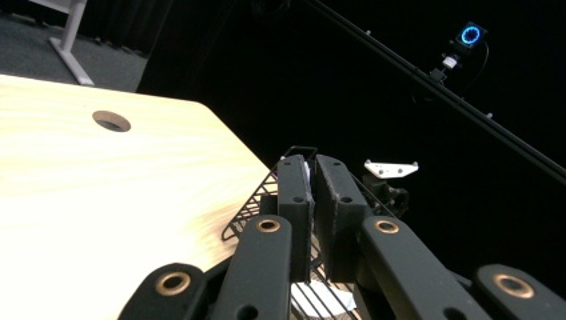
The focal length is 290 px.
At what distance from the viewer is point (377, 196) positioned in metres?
0.422

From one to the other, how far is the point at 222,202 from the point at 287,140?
1.077 meters

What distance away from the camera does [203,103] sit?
1.733 metres

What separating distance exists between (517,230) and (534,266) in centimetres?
12.8

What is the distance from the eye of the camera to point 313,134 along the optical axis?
1392 millimetres

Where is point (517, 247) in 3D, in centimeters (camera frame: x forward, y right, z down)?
(100.5, 81.9, 30.5)

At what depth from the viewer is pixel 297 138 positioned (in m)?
1.441

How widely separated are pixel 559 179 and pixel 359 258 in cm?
119.8

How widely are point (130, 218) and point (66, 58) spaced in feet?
6.182

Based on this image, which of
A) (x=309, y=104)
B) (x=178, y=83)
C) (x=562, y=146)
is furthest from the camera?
(x=178, y=83)

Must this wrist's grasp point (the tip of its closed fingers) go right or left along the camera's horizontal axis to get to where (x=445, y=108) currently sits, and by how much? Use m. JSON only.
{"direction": "right", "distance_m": 0.603}

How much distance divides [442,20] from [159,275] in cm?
130.5

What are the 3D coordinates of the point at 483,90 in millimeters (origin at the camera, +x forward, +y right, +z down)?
(1019, 712, -250)

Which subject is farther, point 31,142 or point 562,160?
point 562,160

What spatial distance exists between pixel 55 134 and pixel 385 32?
1189 millimetres

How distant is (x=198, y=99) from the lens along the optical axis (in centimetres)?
167.5

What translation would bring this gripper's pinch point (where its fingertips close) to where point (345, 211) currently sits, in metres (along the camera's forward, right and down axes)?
(-0.037, 0.007, 0.006)

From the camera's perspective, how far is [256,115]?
1.553m

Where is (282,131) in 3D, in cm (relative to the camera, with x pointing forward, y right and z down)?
(148.0, -0.3, -14.8)

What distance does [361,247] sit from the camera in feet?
0.236

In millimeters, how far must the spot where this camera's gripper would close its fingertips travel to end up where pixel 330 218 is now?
33

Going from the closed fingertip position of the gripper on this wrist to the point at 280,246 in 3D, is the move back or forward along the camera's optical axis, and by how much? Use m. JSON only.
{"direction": "back", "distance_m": 0.051}

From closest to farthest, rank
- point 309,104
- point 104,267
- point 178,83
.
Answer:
point 104,267 → point 309,104 → point 178,83

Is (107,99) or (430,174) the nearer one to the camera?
(107,99)

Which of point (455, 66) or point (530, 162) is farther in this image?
point (455, 66)

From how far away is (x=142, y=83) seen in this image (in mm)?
1475

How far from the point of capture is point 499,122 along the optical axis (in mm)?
1002
